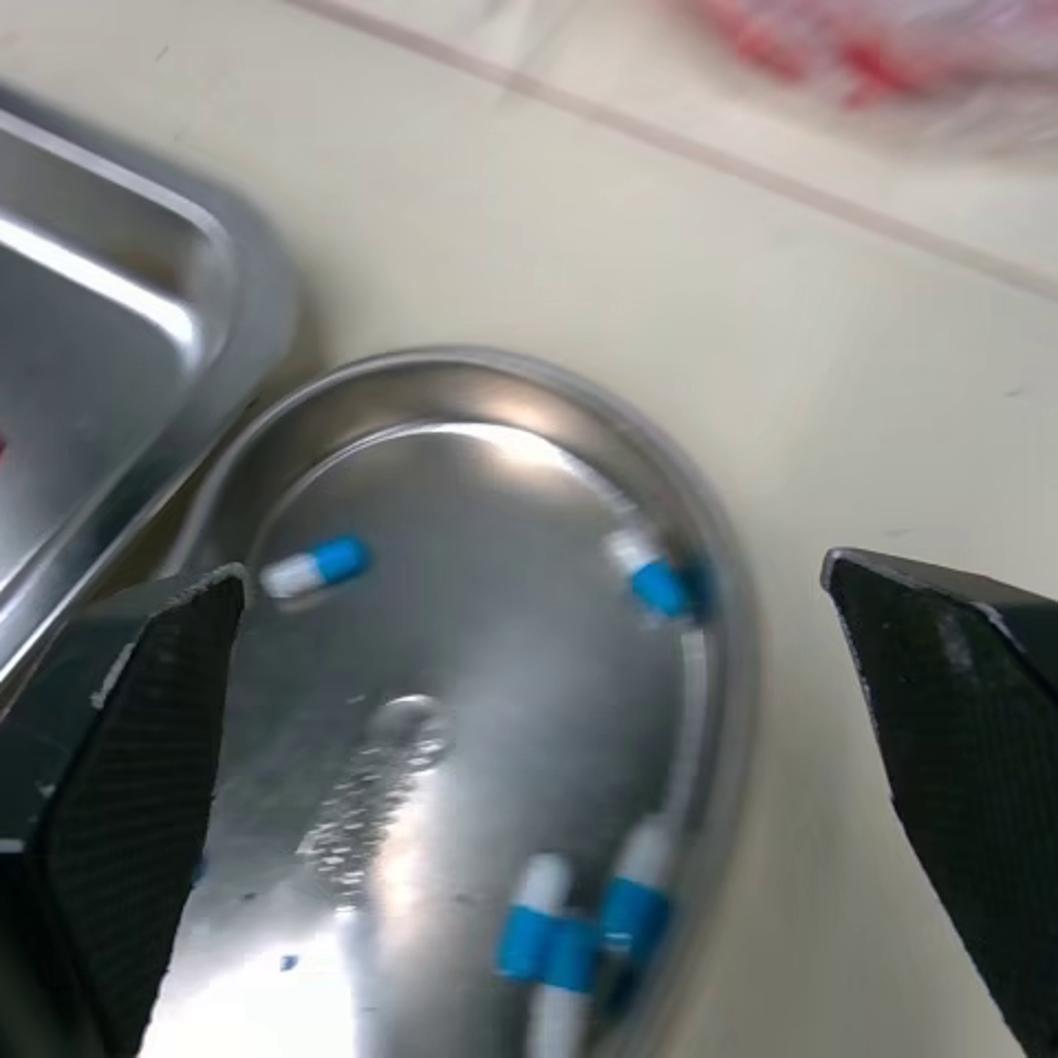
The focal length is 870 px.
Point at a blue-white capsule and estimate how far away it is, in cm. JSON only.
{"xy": [635, 913], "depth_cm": 14.1}
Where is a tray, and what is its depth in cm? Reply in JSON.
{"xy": [106, 298], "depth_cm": 21.8}
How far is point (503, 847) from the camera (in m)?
0.15
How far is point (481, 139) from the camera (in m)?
0.24
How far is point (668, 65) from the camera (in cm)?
25.1
